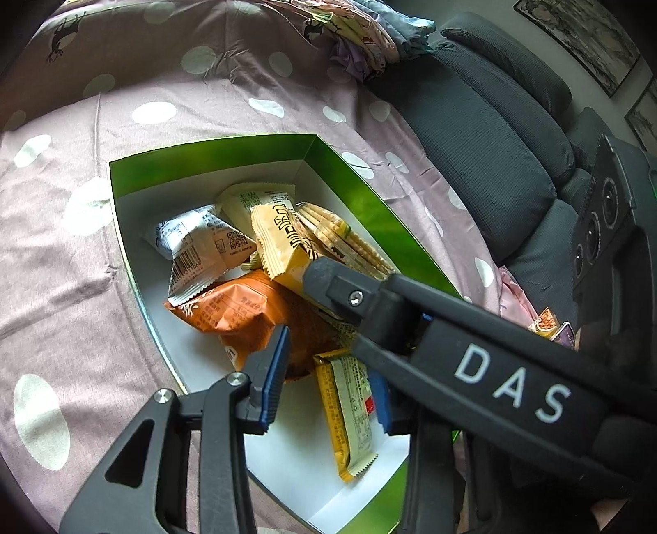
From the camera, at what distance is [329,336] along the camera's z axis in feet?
0.526

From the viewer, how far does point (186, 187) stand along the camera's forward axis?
176 millimetres

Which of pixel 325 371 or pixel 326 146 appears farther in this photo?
pixel 326 146

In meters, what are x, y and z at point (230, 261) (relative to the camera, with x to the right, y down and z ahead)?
(-0.067, -0.005, 0.160)

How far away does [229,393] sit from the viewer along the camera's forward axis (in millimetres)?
67

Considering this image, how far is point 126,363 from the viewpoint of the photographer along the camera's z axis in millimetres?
114

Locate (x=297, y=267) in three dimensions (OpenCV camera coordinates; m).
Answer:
(-0.016, -0.001, 0.124)

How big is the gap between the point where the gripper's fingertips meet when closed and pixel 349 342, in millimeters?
44

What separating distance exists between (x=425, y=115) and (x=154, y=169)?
0.676 metres

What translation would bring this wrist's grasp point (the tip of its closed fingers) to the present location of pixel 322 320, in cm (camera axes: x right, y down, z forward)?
(-0.4, -0.2, 2.7)

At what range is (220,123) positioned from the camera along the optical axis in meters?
0.279

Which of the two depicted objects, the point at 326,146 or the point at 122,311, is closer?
the point at 122,311

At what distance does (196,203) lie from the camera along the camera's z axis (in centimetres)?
19.8

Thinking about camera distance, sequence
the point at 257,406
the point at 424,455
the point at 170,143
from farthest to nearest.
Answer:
the point at 170,143
the point at 257,406
the point at 424,455

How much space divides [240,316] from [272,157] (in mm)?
161

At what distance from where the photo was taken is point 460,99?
547 mm

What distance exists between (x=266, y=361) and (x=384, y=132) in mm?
642

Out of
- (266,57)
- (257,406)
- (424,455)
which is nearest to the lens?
(424,455)

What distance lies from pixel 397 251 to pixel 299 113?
1.176 ft

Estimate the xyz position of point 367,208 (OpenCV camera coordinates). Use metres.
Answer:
(0.035, -0.055, 0.226)

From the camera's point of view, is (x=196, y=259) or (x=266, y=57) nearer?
(x=196, y=259)

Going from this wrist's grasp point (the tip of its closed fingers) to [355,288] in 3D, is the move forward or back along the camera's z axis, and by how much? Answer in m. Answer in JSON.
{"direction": "back", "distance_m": 0.047}

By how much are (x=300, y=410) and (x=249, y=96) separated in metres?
0.463

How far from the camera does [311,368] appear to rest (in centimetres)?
14.8

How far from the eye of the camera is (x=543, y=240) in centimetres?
52.6

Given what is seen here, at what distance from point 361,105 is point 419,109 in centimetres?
16.5

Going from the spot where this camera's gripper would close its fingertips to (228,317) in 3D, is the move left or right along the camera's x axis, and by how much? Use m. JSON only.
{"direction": "left", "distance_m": 0.056}
